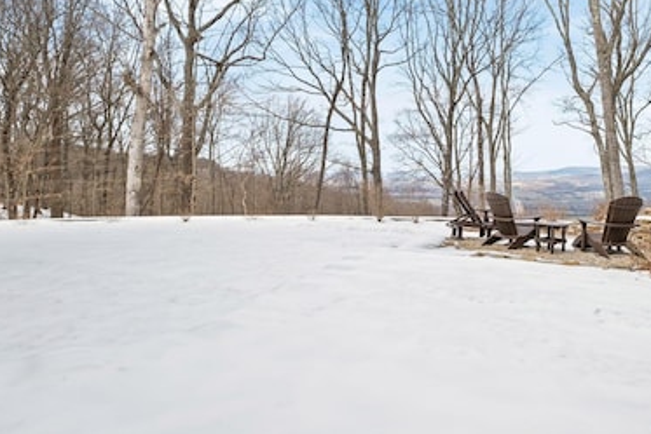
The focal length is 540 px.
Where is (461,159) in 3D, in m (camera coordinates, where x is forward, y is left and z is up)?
(19.39, -5.05, 2.13)

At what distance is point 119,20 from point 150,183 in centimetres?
503

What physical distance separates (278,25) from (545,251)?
539 inches

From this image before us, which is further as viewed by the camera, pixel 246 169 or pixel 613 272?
pixel 246 169

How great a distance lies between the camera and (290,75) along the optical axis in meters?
18.0

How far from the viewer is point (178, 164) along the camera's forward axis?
661 inches

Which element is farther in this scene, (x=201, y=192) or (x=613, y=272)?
(x=201, y=192)

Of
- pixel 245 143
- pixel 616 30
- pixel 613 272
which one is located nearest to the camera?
pixel 613 272

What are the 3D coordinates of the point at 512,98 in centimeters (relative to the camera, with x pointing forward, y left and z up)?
(1822, -666, 423)

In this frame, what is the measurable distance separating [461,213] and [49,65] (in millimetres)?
13100

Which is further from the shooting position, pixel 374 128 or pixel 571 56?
pixel 374 128

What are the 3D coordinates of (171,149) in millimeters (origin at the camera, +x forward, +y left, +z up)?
(16637, 4401, 2064)

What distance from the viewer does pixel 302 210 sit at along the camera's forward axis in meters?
20.7

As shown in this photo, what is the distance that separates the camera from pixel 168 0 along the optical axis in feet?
49.9

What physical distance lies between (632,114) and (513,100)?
4202mm

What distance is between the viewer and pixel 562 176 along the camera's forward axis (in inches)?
749

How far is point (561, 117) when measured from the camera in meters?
17.0

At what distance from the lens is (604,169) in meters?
13.1

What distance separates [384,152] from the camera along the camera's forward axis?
61.1ft

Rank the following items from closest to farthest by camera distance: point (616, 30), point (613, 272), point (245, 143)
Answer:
1. point (613, 272)
2. point (616, 30)
3. point (245, 143)

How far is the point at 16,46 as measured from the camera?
16.1 meters

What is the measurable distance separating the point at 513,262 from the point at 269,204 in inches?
559

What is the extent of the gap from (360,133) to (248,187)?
4554 mm
